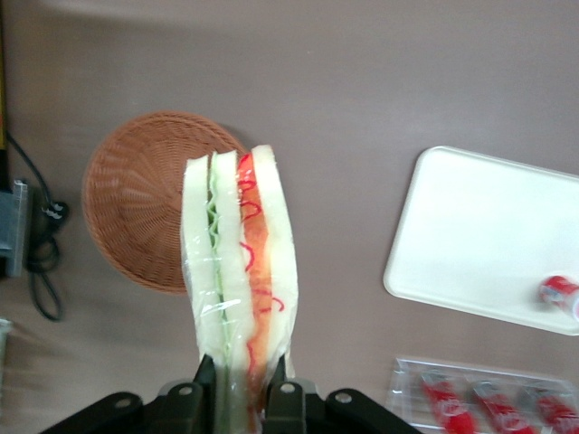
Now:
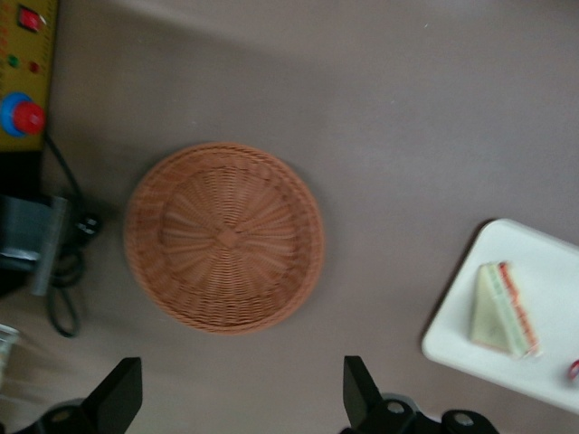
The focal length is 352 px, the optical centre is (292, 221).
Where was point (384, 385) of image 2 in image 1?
[357, 332]
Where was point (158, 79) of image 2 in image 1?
[97, 69]
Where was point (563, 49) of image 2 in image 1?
out of view
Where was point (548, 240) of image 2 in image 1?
[488, 161]
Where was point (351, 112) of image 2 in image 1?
[273, 69]
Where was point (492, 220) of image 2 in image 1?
[427, 149]
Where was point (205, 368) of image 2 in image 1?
[184, 335]
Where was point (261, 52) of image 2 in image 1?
[182, 29]
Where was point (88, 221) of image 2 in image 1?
[54, 207]
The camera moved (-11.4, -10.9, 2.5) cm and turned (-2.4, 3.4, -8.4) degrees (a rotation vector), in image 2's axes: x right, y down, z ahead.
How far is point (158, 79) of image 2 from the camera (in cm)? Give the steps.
Same point in image 1: (97, 69)
Lens distortion: small
Without the rotation = (97, 69) rotated by (2.4, -3.4, 8.4) degrees = (91, 15)
Parallax in x = 91 − 158 = -67 px
Pixels from centre = 91 − 292 = -201 px
Depth = (focal length × move right − pixels from centre × move ahead) / parallax = (352 × (-11.4) − (-201) × 2.5) / (-67) = (-4012.8 − (-502.5)) / (-67) = -3510.3 / (-67) = 52.4 cm
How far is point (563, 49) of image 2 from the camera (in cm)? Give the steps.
Same point in image 1: out of view, so can't triangulate
Estimated depth ≈ 50.6 cm
